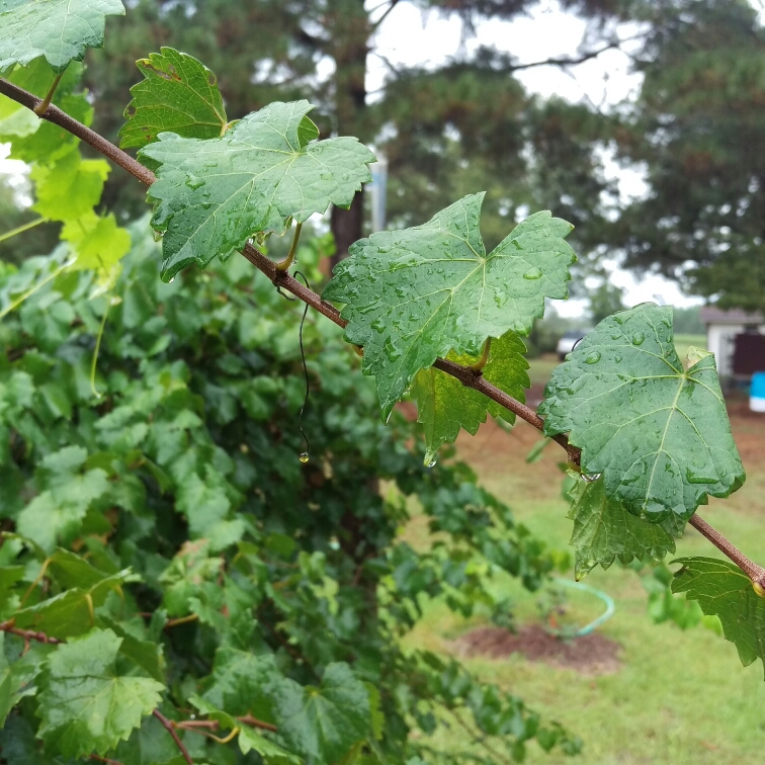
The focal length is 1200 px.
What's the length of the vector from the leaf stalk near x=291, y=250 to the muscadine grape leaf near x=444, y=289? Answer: 4.6 cm
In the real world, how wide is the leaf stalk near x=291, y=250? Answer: 0.2 cm
